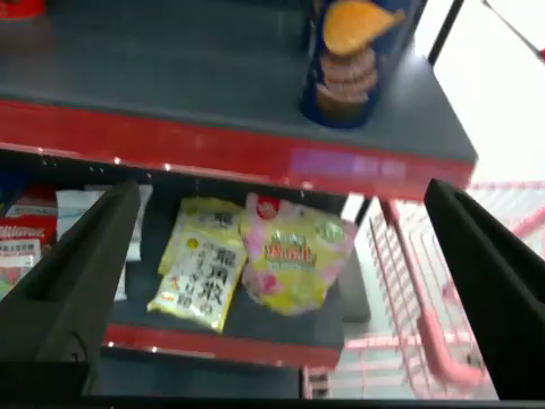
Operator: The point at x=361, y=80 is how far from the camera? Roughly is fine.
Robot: 28 centimetres
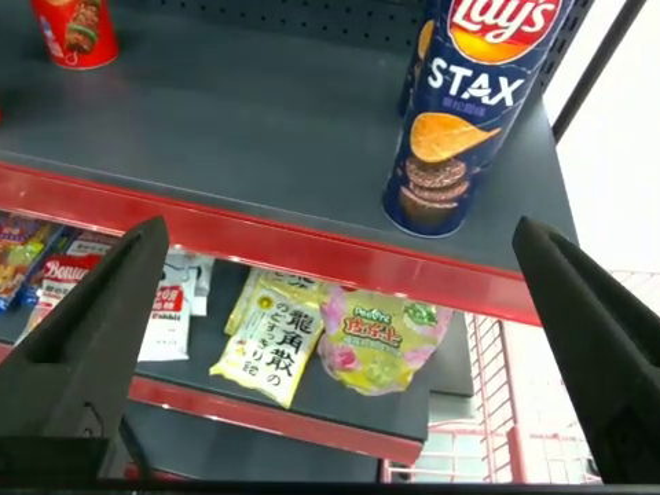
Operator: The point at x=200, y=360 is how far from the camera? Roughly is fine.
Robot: 69 centimetres
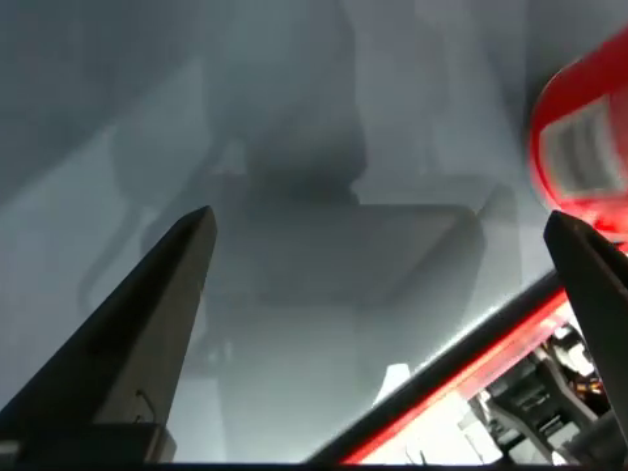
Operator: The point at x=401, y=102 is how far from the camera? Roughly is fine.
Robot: 16 centimetres
